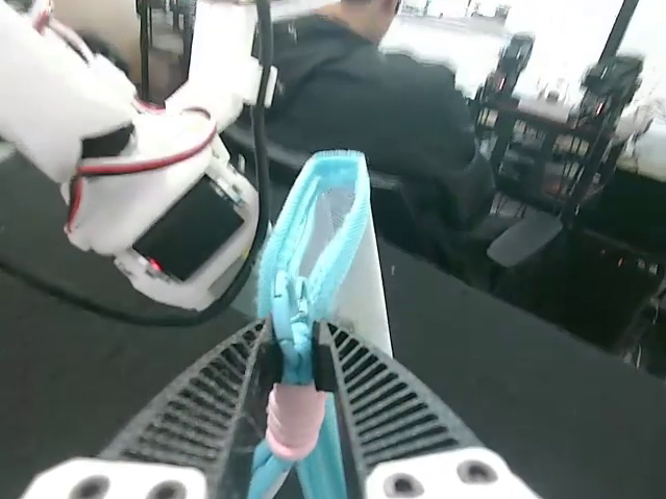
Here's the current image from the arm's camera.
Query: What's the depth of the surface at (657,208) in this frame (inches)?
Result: 48.6 in.
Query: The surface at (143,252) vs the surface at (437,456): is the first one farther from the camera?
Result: Yes.
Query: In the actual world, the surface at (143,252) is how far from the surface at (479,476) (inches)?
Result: 4.5 in.
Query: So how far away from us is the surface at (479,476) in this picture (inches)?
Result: 3.2 in.
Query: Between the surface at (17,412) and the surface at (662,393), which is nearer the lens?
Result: The surface at (17,412).
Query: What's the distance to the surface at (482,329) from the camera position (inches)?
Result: 17.2 in.
